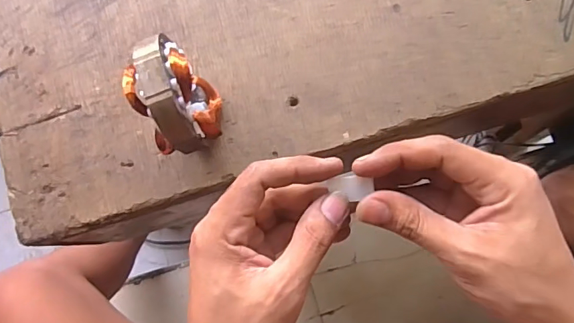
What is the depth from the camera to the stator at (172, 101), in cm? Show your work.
Opposite edges: (138, 46), (204, 147)
Real size across the line of sight ~ 7.9 cm
Size in pixels = sqrt((204 - 138)**2 + (147 - 46)**2) = 121 px
Focal length ~ 470 px
Distance = focal length * real size / size in pixels = 470 * 7.9 / 121 = 30.7 cm
